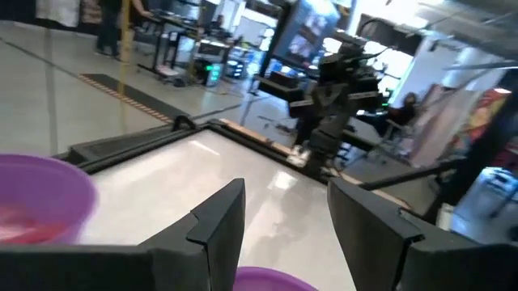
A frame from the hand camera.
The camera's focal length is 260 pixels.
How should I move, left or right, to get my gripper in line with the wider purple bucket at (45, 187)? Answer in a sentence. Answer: I'm going with left.
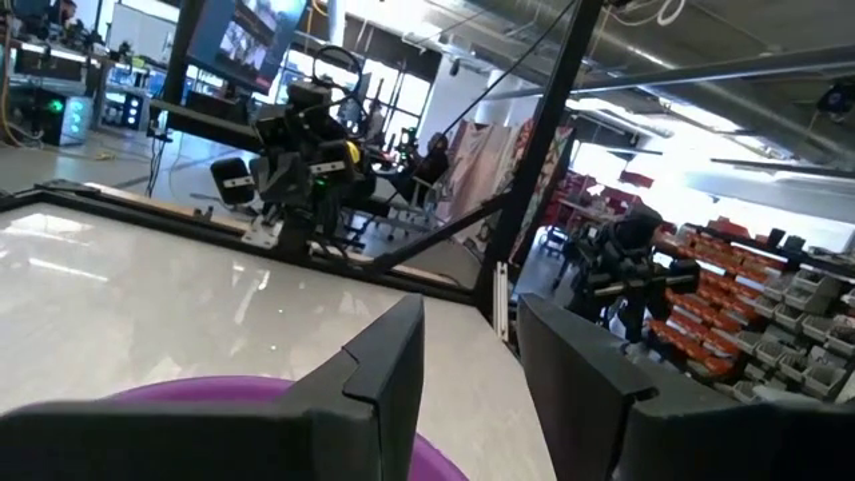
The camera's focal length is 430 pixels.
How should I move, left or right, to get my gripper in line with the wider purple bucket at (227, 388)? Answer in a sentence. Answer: I'm going with left.
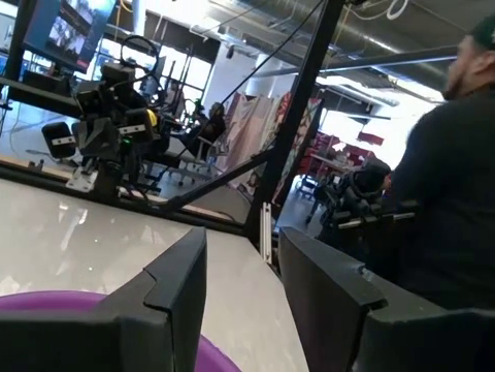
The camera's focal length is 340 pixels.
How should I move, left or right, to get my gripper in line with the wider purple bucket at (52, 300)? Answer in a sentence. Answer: I'm going with left.
